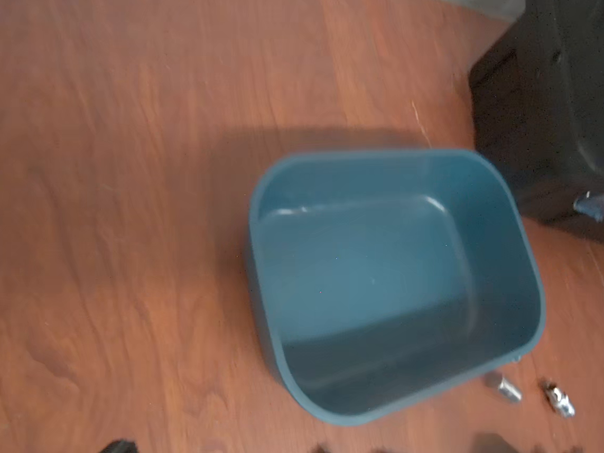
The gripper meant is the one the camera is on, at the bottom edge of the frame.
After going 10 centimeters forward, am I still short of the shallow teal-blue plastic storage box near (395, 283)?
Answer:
Yes
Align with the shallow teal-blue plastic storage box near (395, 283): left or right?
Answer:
From what I can see, right.
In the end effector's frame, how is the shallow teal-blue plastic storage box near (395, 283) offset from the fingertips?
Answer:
It's 7.7 centimeters to the right, 8.6 centimeters down and 20.7 centimeters forward in the gripper's frame.
